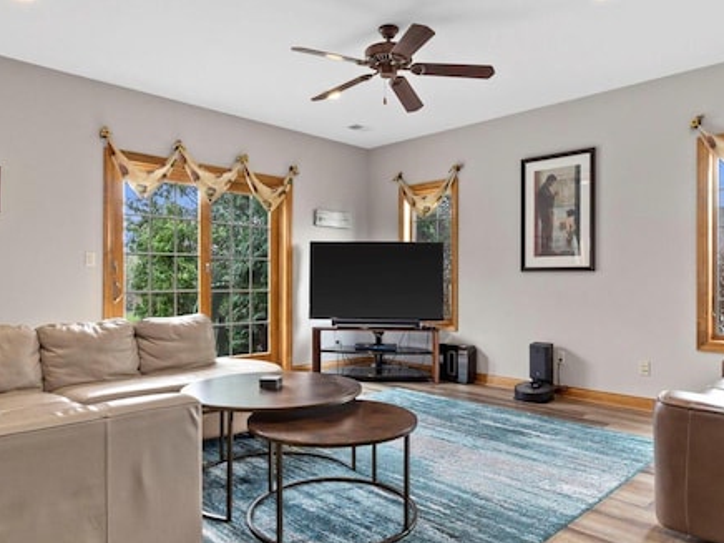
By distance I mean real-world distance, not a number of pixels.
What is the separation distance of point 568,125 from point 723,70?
1272mm

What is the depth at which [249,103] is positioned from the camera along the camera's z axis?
5.08 metres

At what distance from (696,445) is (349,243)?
3.99 metres

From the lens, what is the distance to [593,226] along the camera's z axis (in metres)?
4.81

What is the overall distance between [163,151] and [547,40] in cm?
335

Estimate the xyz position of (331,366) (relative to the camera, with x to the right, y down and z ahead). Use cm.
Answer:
(-34, 106, 631)

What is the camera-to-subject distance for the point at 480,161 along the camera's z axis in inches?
223

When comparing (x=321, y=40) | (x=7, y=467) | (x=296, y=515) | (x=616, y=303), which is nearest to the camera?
(x=7, y=467)

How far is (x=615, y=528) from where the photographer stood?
2490mm

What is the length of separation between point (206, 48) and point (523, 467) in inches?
136

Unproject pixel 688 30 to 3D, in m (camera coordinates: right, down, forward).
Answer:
(2.12, -1.56, 3.44)

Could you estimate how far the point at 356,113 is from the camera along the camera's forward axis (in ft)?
17.6

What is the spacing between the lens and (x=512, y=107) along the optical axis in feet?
16.9

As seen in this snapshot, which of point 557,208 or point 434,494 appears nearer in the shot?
point 434,494

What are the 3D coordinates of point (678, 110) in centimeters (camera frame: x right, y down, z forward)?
(253, -129, 426)

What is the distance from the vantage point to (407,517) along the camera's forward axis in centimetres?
250

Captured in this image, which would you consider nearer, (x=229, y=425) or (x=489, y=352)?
(x=229, y=425)

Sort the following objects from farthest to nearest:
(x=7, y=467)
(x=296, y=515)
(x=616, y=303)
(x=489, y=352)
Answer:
(x=489, y=352) → (x=616, y=303) → (x=296, y=515) → (x=7, y=467)

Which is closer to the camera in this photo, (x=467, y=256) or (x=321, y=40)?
(x=321, y=40)

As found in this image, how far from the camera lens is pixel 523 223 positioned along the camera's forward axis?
17.4ft

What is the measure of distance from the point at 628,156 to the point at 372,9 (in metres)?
2.66

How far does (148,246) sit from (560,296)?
3750 mm

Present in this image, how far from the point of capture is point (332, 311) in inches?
231
